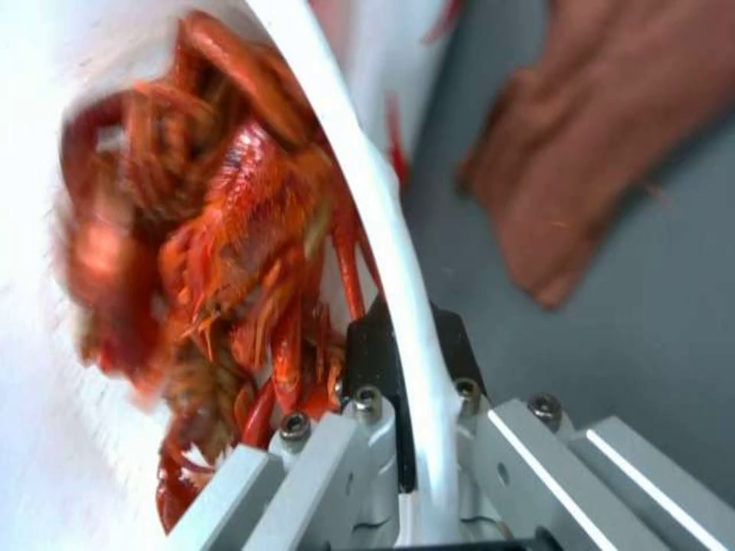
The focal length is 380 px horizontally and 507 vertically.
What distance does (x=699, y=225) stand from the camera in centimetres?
26.7

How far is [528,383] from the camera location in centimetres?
37.8

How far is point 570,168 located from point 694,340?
0.130 m

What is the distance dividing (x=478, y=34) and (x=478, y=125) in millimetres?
72

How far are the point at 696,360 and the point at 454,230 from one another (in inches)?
9.25

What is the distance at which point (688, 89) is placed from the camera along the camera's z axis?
0.809ft

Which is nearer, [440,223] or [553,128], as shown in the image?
[553,128]

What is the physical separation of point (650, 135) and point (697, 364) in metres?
0.131

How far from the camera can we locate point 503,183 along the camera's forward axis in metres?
0.373

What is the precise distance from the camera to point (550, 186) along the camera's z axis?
0.319m

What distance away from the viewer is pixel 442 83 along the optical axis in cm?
43.9

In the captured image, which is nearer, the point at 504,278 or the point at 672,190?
the point at 672,190

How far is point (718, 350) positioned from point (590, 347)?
3.29 inches

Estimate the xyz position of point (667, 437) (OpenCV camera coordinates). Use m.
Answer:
(0.232, 0.093, 0.289)

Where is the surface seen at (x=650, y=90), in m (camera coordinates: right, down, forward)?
(0.195, -0.096, 0.257)

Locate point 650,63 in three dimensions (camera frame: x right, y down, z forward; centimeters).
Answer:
(19.3, -11.0, 25.4)

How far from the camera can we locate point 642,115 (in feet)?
0.867

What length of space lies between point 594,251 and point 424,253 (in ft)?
0.661

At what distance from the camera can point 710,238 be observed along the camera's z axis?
26.3 cm

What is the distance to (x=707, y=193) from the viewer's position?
26.3 cm
